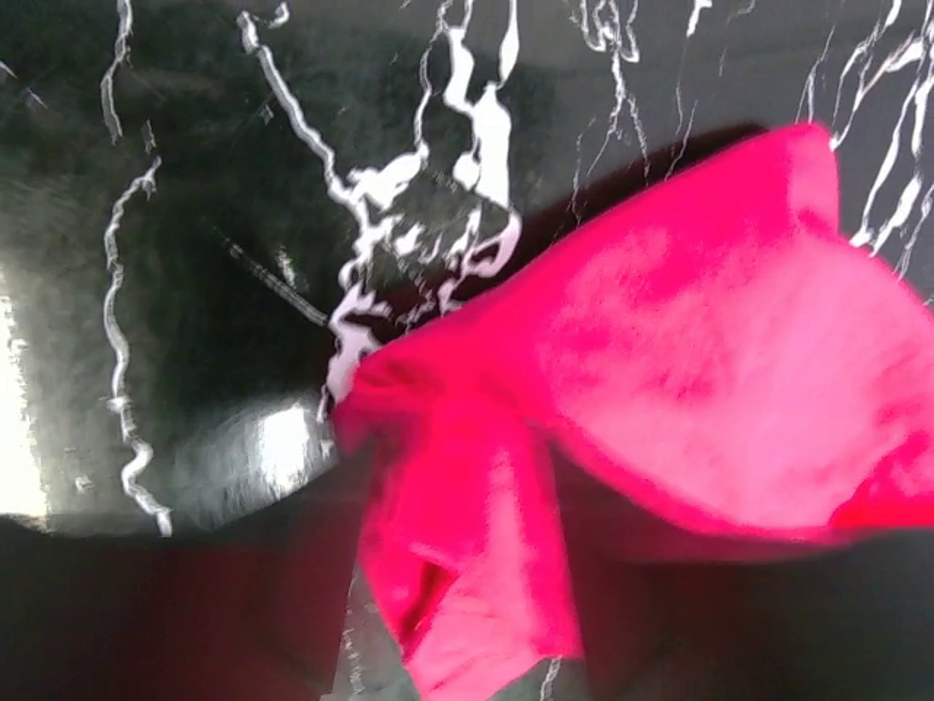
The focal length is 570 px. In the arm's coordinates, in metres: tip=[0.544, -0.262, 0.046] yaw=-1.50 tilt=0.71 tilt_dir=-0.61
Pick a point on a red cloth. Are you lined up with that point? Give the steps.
Red cloth: pixel (721, 358)
Spot straight below the gripper: (461, 429)
Gap right in the picture ≈ 0.083 m
Gap up in the picture ≈ 0.010 m
Picture right, in the arm's axes = (cos(yaw), sin(yaw)) = (cos(-1.50), sin(-1.50)) = (0.071, -0.997)
Picture up, in the arm's axes = (-sin(yaw), cos(yaw)) = (0.997, 0.071)
Move = gap right × picture right + gap up × picture up = 0.083 × (0.071, -0.997) + 0.010 × (0.997, 0.071) = (0.016, -0.082) m
Goal = tip + move = (0.544, -0.262) + (0.016, -0.082) = (0.560, -0.344) m
Length of the move = √(0.016² + (-0.082)²) = 0.084 m
Lined up (within 0.02 m)? 0.084 ≥ 0.02, so no
